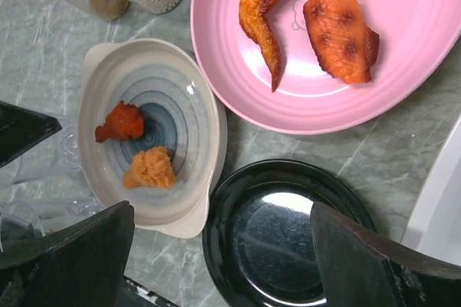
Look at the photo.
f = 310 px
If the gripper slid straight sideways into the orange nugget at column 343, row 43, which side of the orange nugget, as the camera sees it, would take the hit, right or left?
left
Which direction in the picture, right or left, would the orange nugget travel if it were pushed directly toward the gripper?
left
